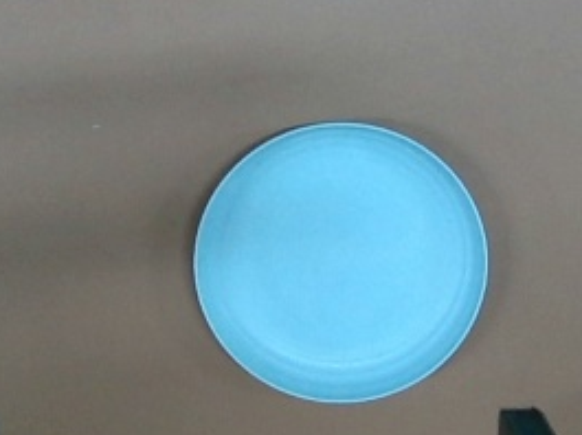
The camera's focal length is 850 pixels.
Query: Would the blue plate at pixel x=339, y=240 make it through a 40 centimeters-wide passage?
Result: yes
